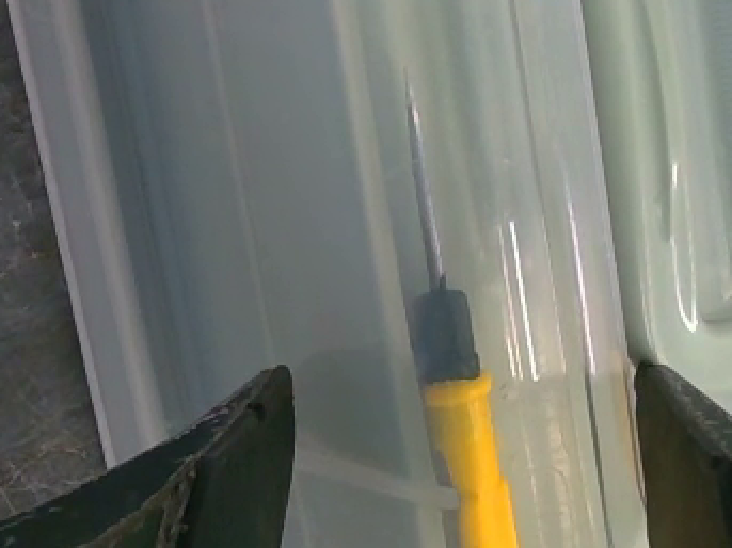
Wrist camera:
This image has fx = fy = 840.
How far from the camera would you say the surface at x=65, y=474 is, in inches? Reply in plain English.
The surface at x=65, y=474 is at a depth of 11.6 inches.
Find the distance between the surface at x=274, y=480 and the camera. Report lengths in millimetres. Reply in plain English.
The estimated depth of the surface at x=274, y=480 from the camera is 133 millimetres.
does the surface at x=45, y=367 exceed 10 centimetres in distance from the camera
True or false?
true
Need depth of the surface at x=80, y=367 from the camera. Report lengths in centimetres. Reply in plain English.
The camera sees the surface at x=80, y=367 at a depth of 29.8 centimetres.
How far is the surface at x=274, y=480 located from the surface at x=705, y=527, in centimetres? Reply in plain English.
Measured point to point, the surface at x=274, y=480 and the surface at x=705, y=527 are 6.6 centimetres apart.
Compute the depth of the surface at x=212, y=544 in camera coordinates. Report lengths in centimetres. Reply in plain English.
The surface at x=212, y=544 is at a depth of 10.3 centimetres.
